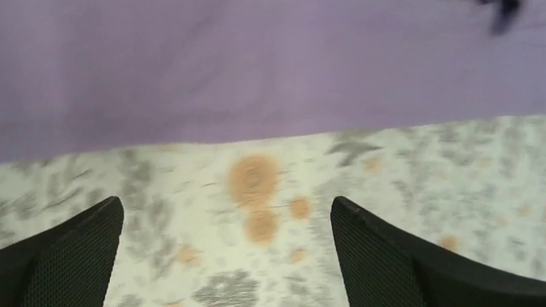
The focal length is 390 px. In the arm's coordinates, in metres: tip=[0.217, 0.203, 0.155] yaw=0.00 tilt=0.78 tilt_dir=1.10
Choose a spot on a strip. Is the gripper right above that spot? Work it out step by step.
Strip: pixel (224, 72)
Spot straight below the gripper: (147, 148)
Error right in the image: about 0.057 m
Error up in the image: about 0.052 m
Image right, in the arm's axes = (cos(yaw), sin(yaw)) = (cos(0.00), sin(0.00)) = (1.000, 0.000)
Image up, in the arm's axes = (-sin(yaw), cos(yaw)) = (0.000, 1.000)
Move = error right * image right + error up * image up = 0.057 * (1.000, 0.000) + 0.052 * (0.000, 1.000) = (0.057, 0.052) m
New position = tip + move = (0.217, 0.203) + (0.057, 0.052) = (0.274, 0.255) m
Distance to move = sqrt(0.057^2 + 0.052^2) = 0.077 m
Lined up (within 0.02 m)? 0.077 >= 0.02, so no
